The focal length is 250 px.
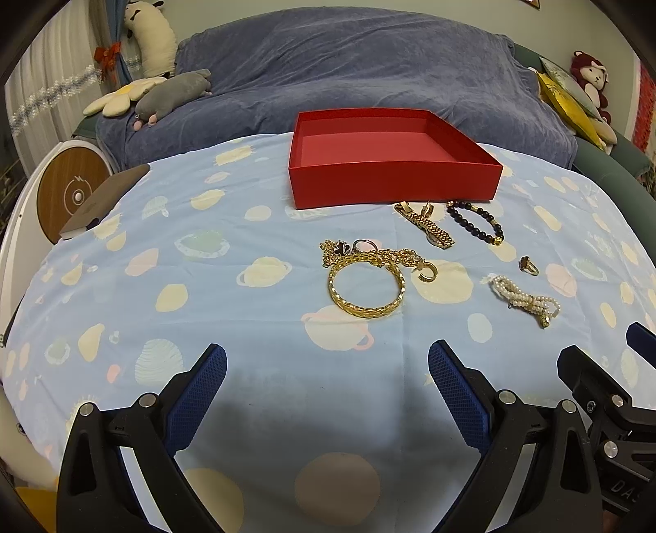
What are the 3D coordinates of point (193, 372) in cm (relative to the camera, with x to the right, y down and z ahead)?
(-5.3, 3.7, 8.4)

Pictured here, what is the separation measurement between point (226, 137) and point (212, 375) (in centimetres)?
94.1

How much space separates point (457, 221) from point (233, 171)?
1.009 ft

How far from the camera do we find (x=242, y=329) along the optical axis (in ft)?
0.56

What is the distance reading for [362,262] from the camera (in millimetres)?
209

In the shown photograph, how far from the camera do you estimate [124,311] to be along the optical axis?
0.18m

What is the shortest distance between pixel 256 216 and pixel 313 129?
0.25m

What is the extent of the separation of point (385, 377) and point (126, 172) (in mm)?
619

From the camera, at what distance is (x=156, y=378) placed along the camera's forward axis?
0.474 feet

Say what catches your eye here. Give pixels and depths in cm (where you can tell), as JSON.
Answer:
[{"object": "watch band", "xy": [424, 224]}, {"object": "blue cloth", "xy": [254, 324], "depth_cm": 17.4}, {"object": "red box", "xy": [394, 164], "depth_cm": 22.4}, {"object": "gold bangle", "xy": [366, 286]}, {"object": "gold chain", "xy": [390, 257]}, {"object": "bead bracelet", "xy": [476, 224]}]

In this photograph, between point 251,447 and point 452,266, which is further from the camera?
point 452,266

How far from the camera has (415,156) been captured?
13.19 inches

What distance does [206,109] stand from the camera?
2.455ft

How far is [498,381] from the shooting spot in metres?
0.13

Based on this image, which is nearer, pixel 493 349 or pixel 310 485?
pixel 310 485

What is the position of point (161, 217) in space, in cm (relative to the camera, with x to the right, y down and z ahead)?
(-21.8, -7.6, 27.3)

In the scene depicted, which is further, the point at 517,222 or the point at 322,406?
the point at 517,222

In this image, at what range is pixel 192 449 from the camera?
0.375 ft
